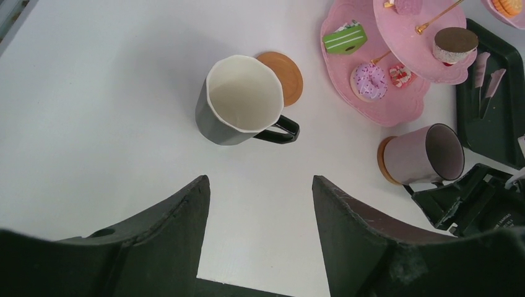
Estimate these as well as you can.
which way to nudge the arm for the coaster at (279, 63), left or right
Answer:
Right.
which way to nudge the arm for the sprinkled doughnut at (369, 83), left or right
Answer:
Right.
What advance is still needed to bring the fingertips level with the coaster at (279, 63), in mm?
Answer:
About 291 mm.
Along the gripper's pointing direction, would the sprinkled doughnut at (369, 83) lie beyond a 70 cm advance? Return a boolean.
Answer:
False
